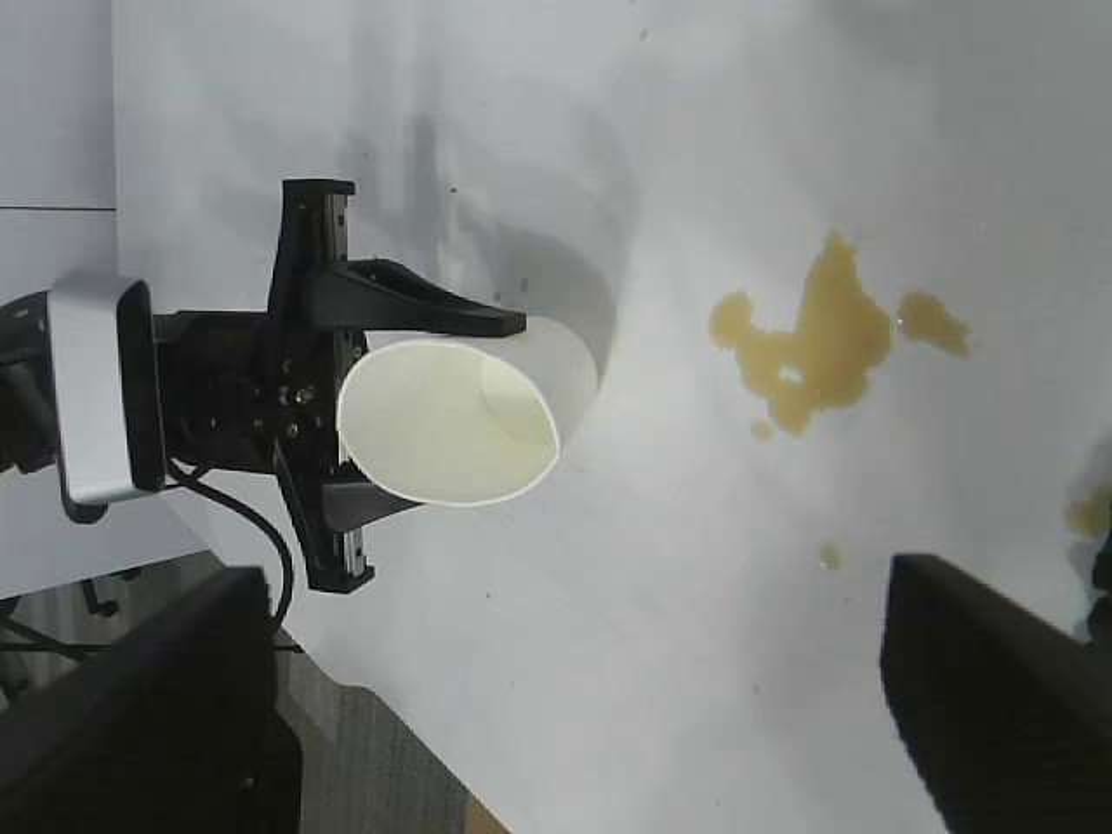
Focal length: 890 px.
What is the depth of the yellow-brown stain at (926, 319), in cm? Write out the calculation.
Real span ≈ 2.1 cm
Opposite edges: (898, 309), (969, 334)
Apparent span = √((969 - 898)² + (334 - 309)²) = 75 px
Distance from the camera = focal length × real span / apparent span = 890 × 2.1 / 75 = 24.9 cm
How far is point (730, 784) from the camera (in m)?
0.343
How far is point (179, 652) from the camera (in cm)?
9.4
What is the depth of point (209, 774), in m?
0.100
